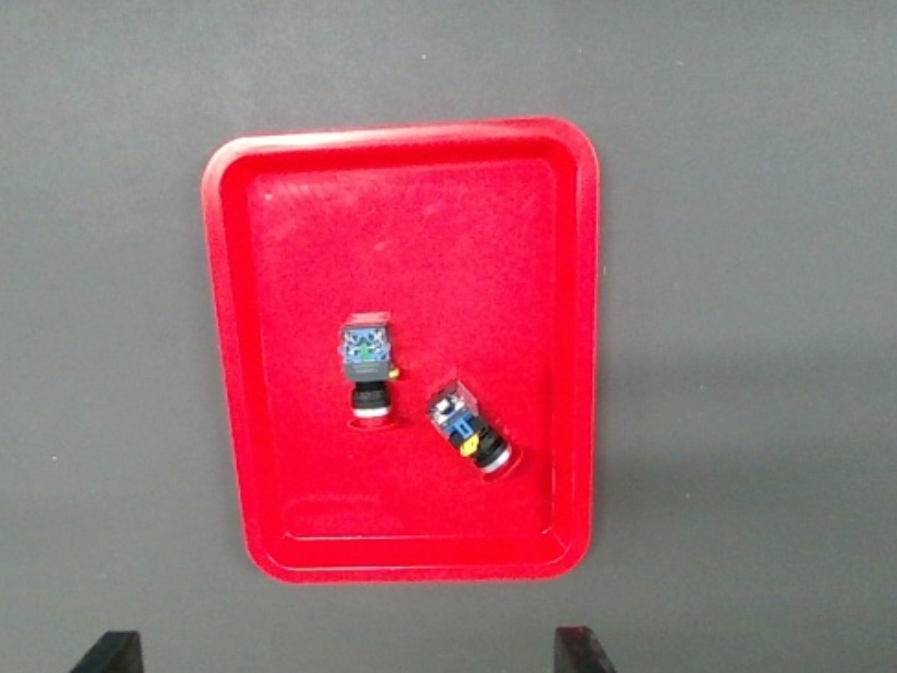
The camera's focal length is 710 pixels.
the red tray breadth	26.3 cm
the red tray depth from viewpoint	50.4 cm
